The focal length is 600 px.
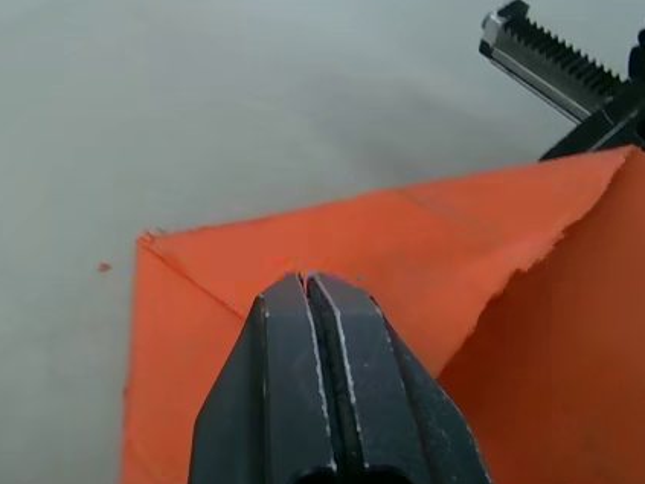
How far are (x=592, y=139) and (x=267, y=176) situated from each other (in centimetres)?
8.4

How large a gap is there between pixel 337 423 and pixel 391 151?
0.478 feet

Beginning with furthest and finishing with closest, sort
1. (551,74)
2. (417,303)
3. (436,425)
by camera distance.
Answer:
(551,74)
(417,303)
(436,425)

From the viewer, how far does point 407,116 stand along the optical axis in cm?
21.6

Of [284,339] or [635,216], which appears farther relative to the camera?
[635,216]

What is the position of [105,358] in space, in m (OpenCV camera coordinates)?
(-0.044, 0.024, 0.118)

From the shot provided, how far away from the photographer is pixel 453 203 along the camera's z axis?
12.3 centimetres

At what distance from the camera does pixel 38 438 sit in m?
0.103

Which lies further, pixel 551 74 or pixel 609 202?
pixel 551 74

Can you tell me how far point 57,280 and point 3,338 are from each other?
0.018 metres

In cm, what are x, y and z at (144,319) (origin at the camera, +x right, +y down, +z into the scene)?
(-3.7, 1.6, 12.0)

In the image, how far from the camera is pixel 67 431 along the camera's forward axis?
0.346 ft

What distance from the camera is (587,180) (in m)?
0.121

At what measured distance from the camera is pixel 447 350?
0.323ft

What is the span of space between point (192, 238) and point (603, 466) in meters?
0.084

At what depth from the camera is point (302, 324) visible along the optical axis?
72 millimetres

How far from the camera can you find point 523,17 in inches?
7.01

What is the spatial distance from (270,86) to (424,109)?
5.7cm

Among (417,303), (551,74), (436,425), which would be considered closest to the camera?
(436,425)

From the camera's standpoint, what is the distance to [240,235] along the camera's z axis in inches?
4.93

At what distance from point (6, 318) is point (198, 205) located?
57mm

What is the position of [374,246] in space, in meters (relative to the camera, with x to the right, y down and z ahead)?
(0.010, 0.001, 0.119)

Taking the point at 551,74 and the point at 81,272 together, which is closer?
the point at 81,272
